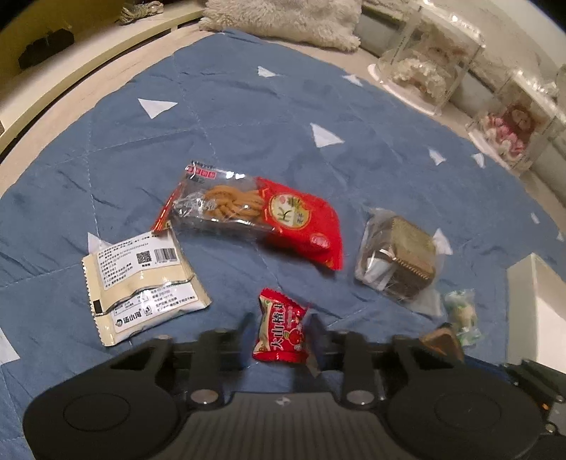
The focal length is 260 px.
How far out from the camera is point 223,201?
17.1cm

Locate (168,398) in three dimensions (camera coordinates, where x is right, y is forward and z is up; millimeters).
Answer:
(-29, 56, -36)

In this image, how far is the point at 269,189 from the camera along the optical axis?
0.180 m

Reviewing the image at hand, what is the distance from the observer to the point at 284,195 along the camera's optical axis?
18.2cm

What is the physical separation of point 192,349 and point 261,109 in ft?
0.825

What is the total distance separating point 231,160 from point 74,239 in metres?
0.142

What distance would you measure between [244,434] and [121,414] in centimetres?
3.0

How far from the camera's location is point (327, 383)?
162 millimetres

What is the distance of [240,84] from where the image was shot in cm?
25.9

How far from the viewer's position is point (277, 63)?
30.8 centimetres

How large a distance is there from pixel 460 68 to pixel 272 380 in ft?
2.086

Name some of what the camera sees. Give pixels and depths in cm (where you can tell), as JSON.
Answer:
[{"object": "small red candy packet", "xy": [281, 331], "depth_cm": 15.5}, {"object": "small green-white sweet", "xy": [462, 314], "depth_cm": 20.7}, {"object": "clear-wrapped brown cake", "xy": [399, 262]}, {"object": "blue quilt", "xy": [247, 117], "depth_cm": 23.8}, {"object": "fluffy pillow", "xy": [286, 17]}, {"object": "white box", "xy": [537, 301]}]

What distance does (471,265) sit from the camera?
249mm

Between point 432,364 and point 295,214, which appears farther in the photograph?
point 295,214

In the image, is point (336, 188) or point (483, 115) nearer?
point (336, 188)

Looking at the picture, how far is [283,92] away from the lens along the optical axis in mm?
274

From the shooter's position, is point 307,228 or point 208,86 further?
point 208,86

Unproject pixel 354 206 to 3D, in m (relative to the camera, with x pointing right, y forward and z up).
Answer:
(0.066, 0.233, 0.048)
